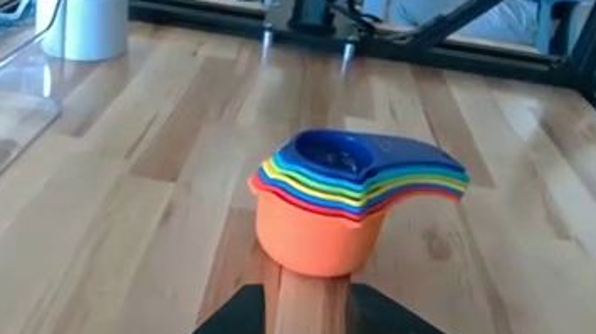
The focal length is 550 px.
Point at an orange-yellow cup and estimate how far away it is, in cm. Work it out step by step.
Location: (319, 244)
Opposite edges: (258, 221), (372, 249)
Size in the image = √((372 − 258)² + (249 − 221)²) = 117 px
Actual size ≈ 7.2 cm
Depth = focal length × actual size ÷ size in the image = 550 × 7.2 ÷ 117 = 33.8 cm
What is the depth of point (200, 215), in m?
0.386
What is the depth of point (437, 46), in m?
0.734
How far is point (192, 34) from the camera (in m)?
0.715
